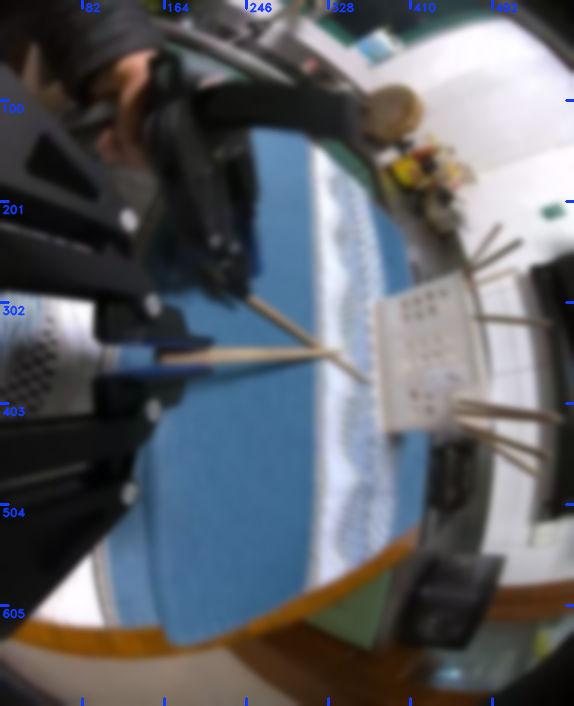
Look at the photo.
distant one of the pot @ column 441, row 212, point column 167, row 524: pot @ column 441, row 212
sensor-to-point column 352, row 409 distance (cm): 29.8
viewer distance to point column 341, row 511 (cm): 25.7
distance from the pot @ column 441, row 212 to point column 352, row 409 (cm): 103.9
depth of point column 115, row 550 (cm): 12.3
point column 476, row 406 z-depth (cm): 22.7
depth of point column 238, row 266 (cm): 18.3
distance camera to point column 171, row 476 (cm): 16.3
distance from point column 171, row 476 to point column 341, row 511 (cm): 19.5
